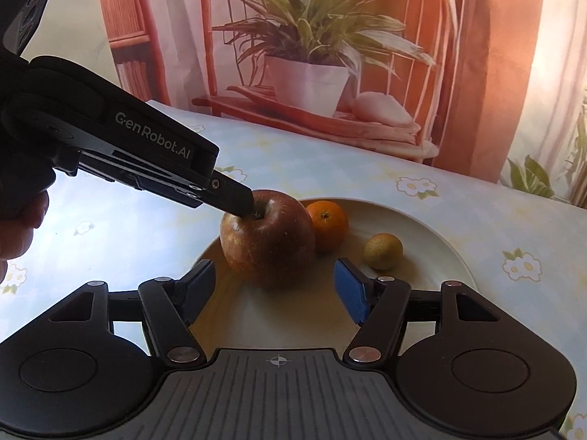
Tell me: is the small brownish round fruit near (384, 250) closer to or farther from the camera than the plant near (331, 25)?
closer
Keeping the brown fruit near (267, 247) where it is, which way must the small brownish round fruit near (384, 250) be moved to reach it, right or left?
left
Is the 4 cm opening of the gripper too small for the brown fruit near (267, 247)?
yes
The brown fruit near (267, 247) won't move. To reach it, does the plant go up or down in the image?
down
